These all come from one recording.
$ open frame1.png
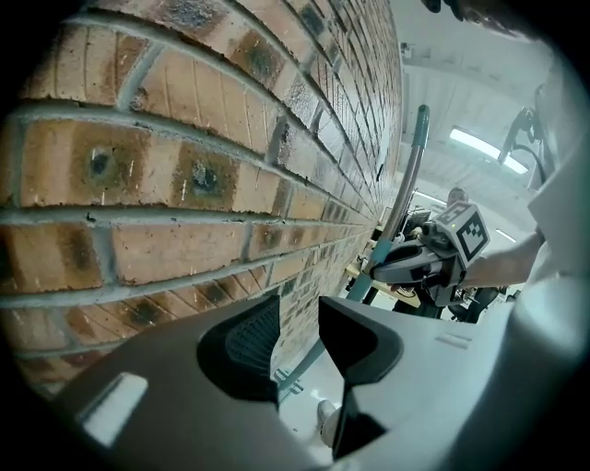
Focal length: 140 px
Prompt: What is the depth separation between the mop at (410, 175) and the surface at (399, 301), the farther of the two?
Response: 96.2 cm

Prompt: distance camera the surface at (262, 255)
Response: 18.3 cm

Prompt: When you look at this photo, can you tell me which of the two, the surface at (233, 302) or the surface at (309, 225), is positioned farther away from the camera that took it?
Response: the surface at (309, 225)

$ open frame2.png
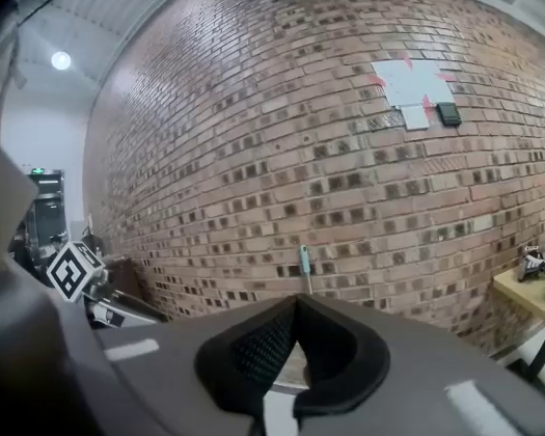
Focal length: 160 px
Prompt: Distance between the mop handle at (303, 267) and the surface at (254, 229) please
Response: 25.0 cm

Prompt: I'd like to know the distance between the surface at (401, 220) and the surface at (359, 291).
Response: 30.6 cm

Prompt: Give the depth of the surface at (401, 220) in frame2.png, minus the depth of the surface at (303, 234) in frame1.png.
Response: 17.2 cm

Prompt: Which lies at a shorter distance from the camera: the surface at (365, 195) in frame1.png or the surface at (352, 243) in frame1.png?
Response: the surface at (365, 195) in frame1.png

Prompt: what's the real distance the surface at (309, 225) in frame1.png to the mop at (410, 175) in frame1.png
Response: 19.4 cm

